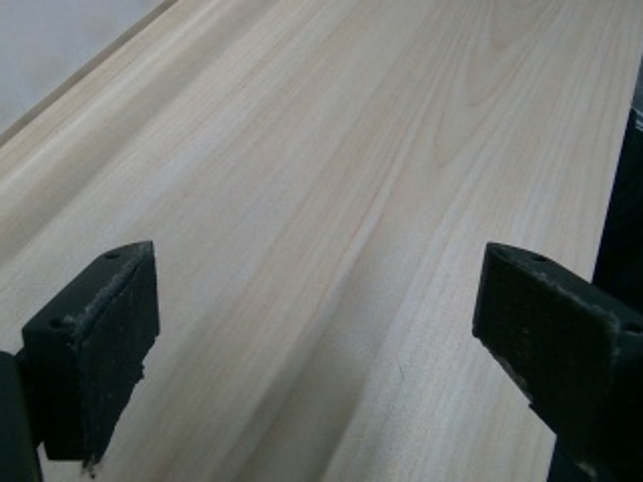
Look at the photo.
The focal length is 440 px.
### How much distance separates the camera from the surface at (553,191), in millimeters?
Approx. 188 mm.

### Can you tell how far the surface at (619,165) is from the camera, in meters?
Approx. 0.30 m.

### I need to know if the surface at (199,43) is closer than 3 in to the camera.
No.

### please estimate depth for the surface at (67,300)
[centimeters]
Approx. 7 cm.

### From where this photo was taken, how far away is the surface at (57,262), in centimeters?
Approx. 12 cm.

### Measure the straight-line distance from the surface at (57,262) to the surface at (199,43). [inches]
Approx. 4 in.

